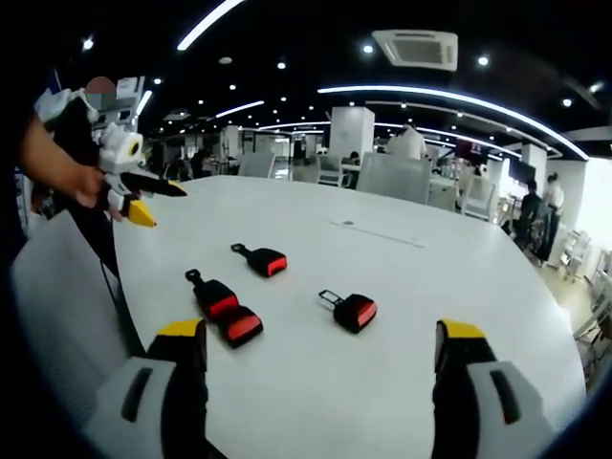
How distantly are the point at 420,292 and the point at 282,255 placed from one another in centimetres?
26.2

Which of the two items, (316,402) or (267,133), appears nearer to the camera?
(316,402)

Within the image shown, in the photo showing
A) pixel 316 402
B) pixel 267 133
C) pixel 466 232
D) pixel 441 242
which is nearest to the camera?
pixel 316 402

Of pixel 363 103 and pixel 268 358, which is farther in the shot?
pixel 363 103

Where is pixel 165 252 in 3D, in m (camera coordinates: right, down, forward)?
(-0.359, 0.047, 0.390)

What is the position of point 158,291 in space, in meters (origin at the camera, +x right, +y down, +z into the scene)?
(-0.277, 0.103, 0.268)

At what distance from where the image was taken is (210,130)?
5.562 metres

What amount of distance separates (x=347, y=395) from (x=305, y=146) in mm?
6686

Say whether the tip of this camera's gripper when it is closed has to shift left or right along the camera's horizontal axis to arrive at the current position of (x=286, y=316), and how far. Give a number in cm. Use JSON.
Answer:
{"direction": "left", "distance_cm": 4.2}

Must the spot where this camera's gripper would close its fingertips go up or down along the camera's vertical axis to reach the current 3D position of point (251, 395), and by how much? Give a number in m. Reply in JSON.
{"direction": "down", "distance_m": 0.103}

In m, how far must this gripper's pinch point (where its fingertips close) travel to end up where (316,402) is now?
0.108

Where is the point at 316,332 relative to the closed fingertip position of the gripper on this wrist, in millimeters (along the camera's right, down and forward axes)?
(-1, 66, 113)

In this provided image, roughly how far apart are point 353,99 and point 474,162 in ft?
12.998

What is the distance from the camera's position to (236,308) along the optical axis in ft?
0.794

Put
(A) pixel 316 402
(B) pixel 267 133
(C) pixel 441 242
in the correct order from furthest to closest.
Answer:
(B) pixel 267 133 > (C) pixel 441 242 > (A) pixel 316 402

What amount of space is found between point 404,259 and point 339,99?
592.0 cm

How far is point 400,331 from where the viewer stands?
0.774 ft

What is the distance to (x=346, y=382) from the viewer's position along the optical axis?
16.9cm

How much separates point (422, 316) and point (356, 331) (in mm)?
115

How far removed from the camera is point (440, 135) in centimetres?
523.2

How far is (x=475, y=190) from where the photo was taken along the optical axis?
1.922 meters

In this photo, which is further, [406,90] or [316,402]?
[406,90]

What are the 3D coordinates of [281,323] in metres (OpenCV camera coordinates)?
(-0.043, 0.122, 0.250)

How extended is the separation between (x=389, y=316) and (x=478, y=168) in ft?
9.618

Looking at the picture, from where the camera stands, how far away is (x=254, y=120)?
6.208m

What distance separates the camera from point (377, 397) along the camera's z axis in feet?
0.487

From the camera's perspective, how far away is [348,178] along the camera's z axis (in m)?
3.375
